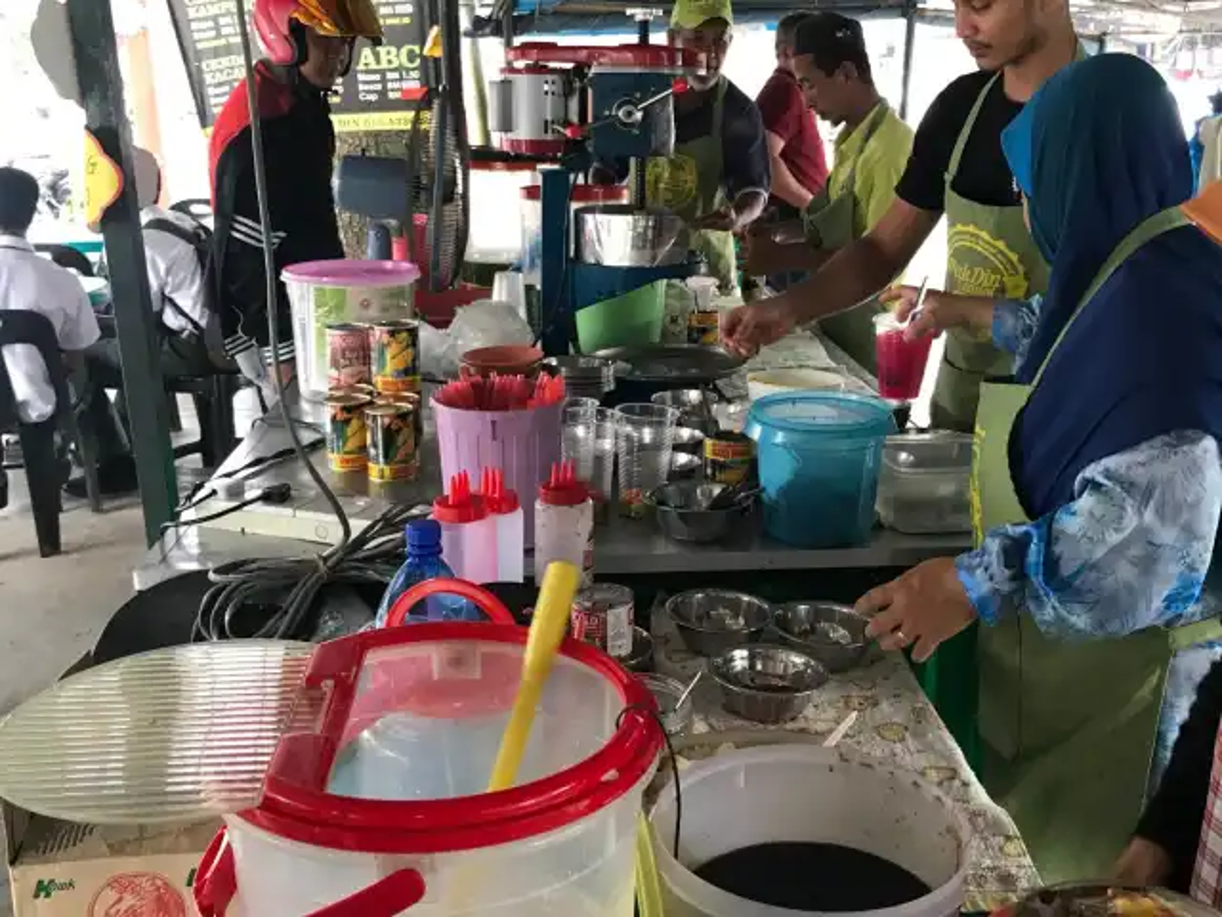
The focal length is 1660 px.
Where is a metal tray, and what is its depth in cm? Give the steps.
Pixel: (673, 363)
Opposite edges: (590, 354), (741, 365)
Size in the image = √((741 - 590)² + (365 - 354)²) = 151 px
Real size ≈ 24.7 cm
Distance = focal length × real size / size in the image = 1660 × 24.7 / 151 = 271.5 cm
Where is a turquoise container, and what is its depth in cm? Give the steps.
Pixel: (820, 465)
Opposite edges: (818, 392), (820, 547)
Size in the image = √((820 - 818)² + (547 - 392)²) = 155 px
Real size ≈ 19.9 cm
Distance = focal length × real size / size in the image = 1660 × 19.9 / 155 = 213.1 cm
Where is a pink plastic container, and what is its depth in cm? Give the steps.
Pixel: (501, 447)
Opposite edges: (434, 419), (558, 461)
Size in the image = √((558 - 434)² + (461 - 419)²) = 131 px
Real size ≈ 16.6 cm
Distance = focal length × real size / size in the image = 1660 × 16.6 / 131 = 210.4 cm
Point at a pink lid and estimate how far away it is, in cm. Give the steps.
Pixel: (352, 274)
Opposite edges: (281, 272), (419, 274)
Size in the image = √((419 - 281)² + (274 - 272)²) = 138 px
Real size ≈ 22.0 cm
Distance = focal length × real size / size in the image = 1660 × 22.0 / 138 = 264.6 cm
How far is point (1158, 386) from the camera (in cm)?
172.4
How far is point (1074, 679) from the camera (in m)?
2.120
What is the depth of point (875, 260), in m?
2.954
